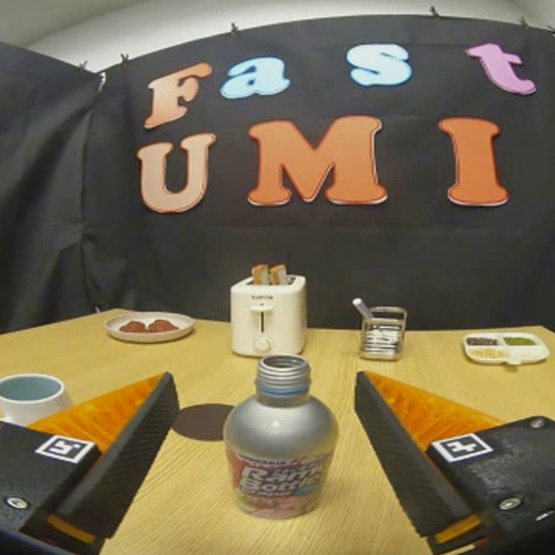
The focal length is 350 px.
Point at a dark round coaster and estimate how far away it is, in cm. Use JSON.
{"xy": [203, 421], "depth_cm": 37.4}
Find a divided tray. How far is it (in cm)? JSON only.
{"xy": [506, 347], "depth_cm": 51.7}
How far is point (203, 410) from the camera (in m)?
0.403
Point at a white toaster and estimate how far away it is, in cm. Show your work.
Location: (268, 315)
Endpoints: (230, 316), (305, 316)
Size in pixels = 305 - 230 = 75 px
True size: about 13.5 cm
Distance = focal length * true size / size in pixels = 350 * 13.5 / 75 = 63.0 cm
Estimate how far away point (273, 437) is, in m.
0.180
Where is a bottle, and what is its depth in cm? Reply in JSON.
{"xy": [280, 441], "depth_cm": 17.8}
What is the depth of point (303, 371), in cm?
19.4
